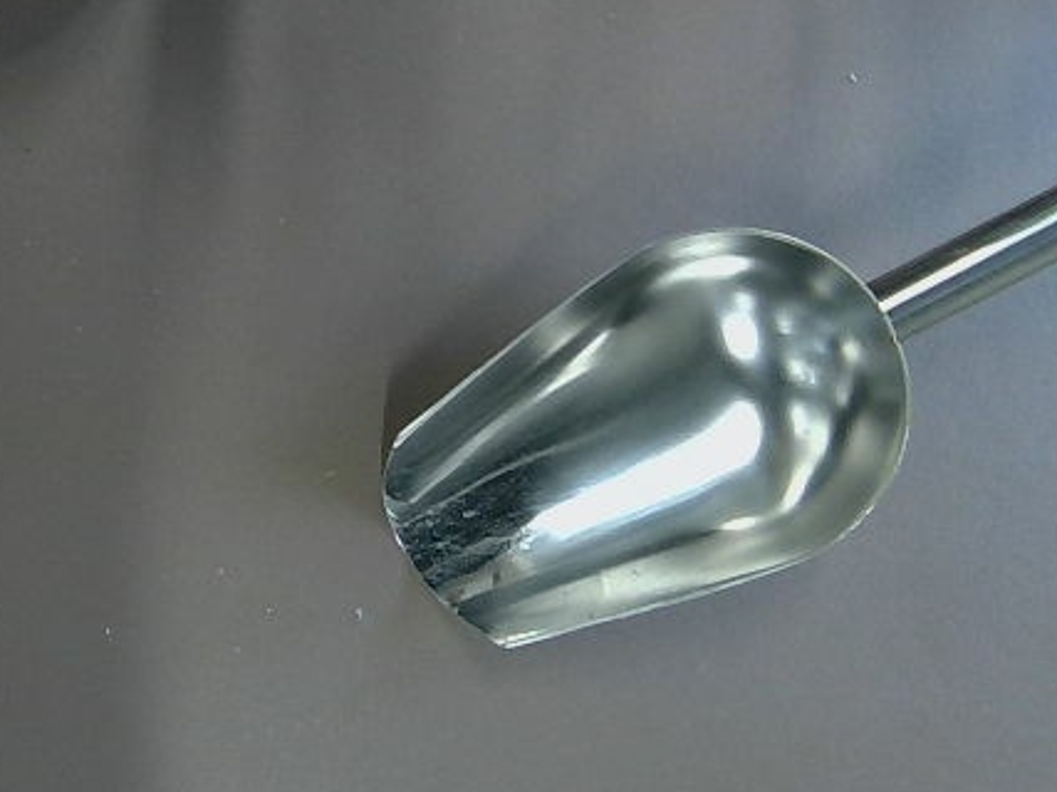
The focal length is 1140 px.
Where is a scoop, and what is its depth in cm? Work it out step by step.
Pixel: (654, 434)
Edges: (735, 230), (838, 538)
Size in the image = √((838 − 735)² + (538 − 230)²) = 325 px
Actual size ≈ 9.8 cm
Depth = focal length × actual size / size in the image = 1140 × 9.8 / 325 = 34.4 cm
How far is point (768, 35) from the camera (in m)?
0.388
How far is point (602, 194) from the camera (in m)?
0.384
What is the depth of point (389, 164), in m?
0.380
